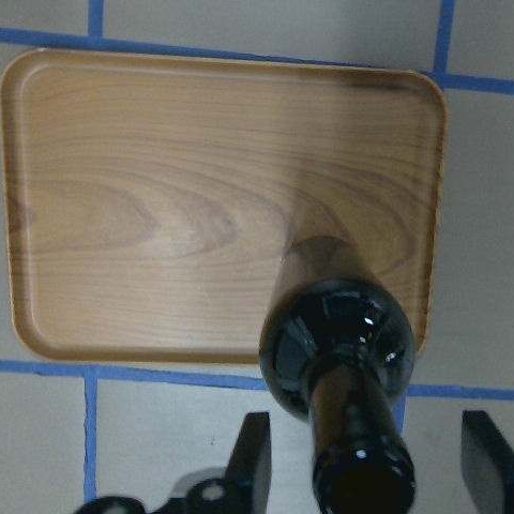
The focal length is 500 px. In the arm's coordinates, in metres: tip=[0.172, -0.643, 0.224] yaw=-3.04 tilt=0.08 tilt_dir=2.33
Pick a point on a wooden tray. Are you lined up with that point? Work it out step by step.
Wooden tray: at (165, 177)
Spot straight below the gripper: (364, 436)
Gap right in the picture ≈ -0.117 m
Gap up in the picture ≈ 0.082 m
Picture right, in the arm's axes = (cos(yaw), sin(yaw)) = (cos(-3.04), sin(-3.04)) = (-0.995, -0.101)
Picture up, in the arm's axes = (-sin(yaw), cos(yaw)) = (0.101, -0.995)
Move = gap right × picture right + gap up × picture up = -0.117 × (-0.995, -0.101) + 0.082 × (0.101, -0.995) = (0.125, -0.070) m
New position = tip + move = (0.172, -0.643) + (0.125, -0.070) = (0.297, -0.713) m
Distance to move = √(0.125² + (-0.070)²) = 0.143 m
Lined up (within 0.02 m)? 0.143 ≥ 0.02, so no
